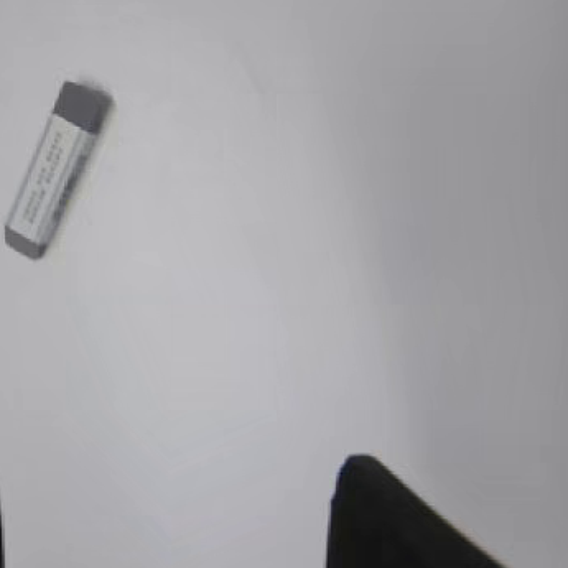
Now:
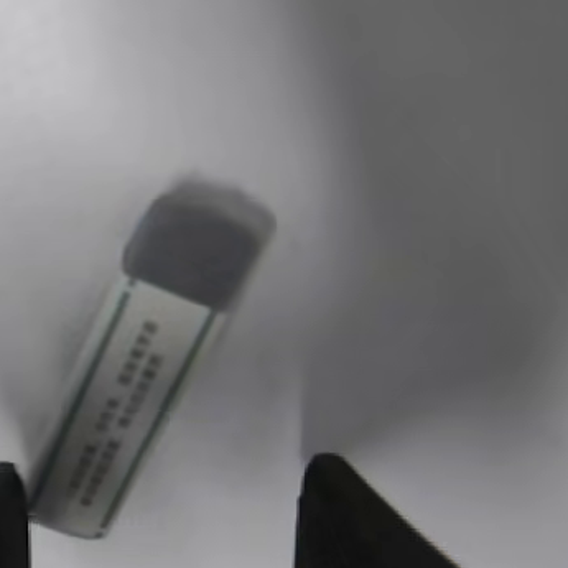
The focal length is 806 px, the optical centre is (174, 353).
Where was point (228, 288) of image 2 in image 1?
[92, 122]
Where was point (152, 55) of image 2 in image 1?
[71, 36]
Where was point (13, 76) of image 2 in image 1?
[25, 42]
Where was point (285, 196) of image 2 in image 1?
[117, 93]
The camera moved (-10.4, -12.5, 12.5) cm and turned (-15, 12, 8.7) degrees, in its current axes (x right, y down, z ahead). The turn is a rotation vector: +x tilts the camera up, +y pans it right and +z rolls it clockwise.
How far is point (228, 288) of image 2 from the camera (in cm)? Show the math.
In image 1: (92, 122)
Lens distortion: small
Without the rotation = (92, 122) rotated by (15, -12, -8.7) degrees = (-166, -119)
Shift in y = -119 - 288 = -407 px
Pixels from centre = -119 - 353 = -472 px
Depth = (focal length × move down - pixels from centre × move ahead) / shift = (806 × (-12.5) - (-472) × 12.5) / (-407) = (-10075 - (-5900)) / (-407) = -4175 / (-407) = 10.3 cm
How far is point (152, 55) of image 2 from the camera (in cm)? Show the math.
In image 1: (71, 36)
Lens distortion: small
Without the rotation = (71, 36) rotated by (15, -12, -8.7) degrees = (-218, -234)
Shift in x = -218 - 152 = -370 px
Pixels from centre = -218 - 174 = -392 px
Depth = (focal length × move right - pixels from centre × move ahead) / shift = (806 × (-10.4) - (-392) × 12.5) / (-370) = (-8382.4 - (-4900)) / (-370) = -3482.4 / (-370) = 9.4 cm
